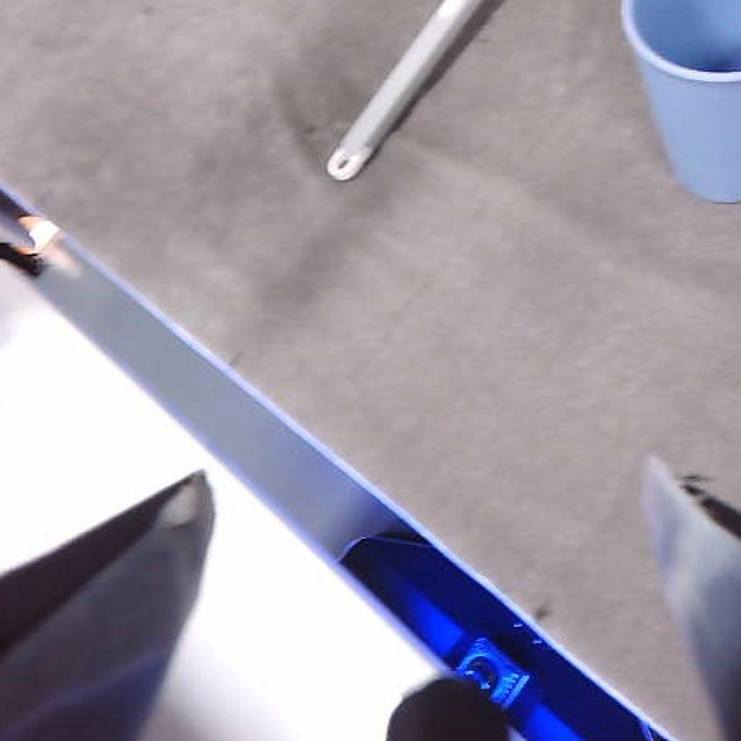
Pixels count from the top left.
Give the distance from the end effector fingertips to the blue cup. 11.1 inches in a straight line.
